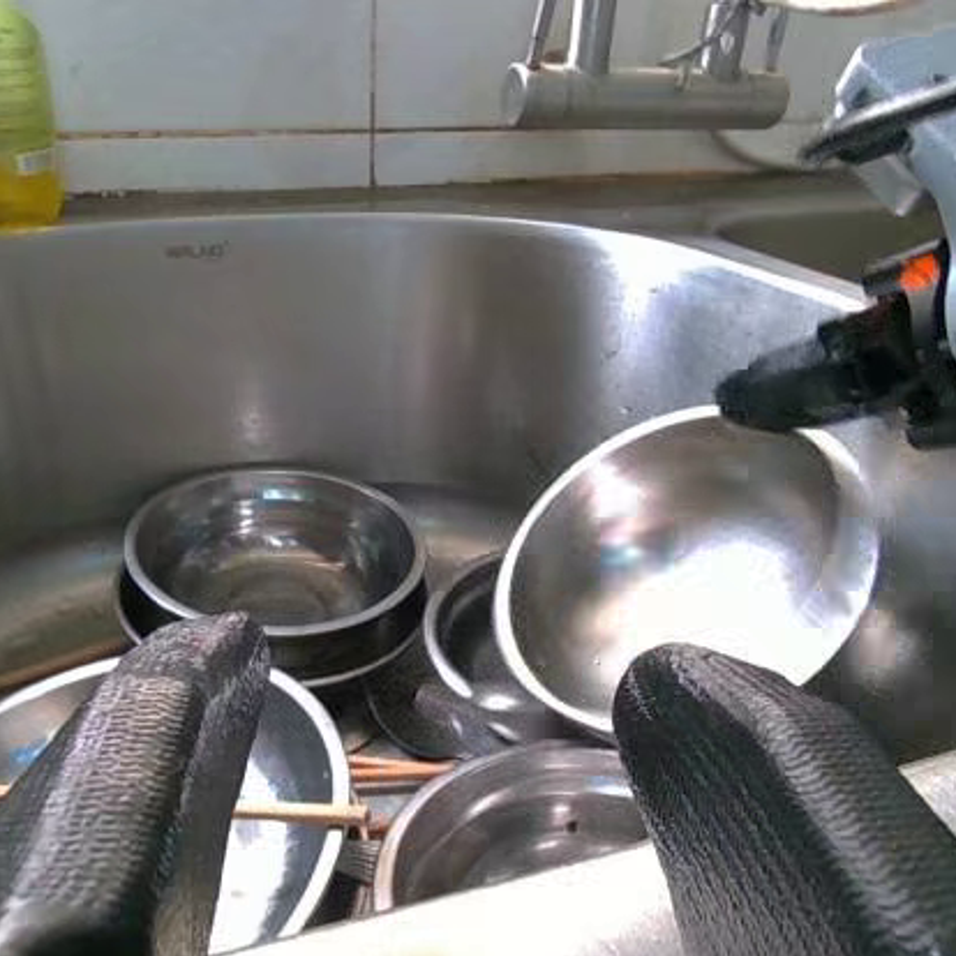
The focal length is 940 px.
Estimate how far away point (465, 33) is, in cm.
56.0
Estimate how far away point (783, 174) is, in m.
0.655
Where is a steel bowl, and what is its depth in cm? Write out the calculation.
Location: (714, 532)
Edges: (495, 608), (871, 514)
Apparent size = sqrt((871 - 495)^2 + (608 - 514)^2) = 388 px
Real size: about 14.6 cm
Distance from the camera = focal length * real size / apparent size = 940 * 14.6 / 388 = 35.4 cm
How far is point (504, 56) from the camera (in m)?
0.574
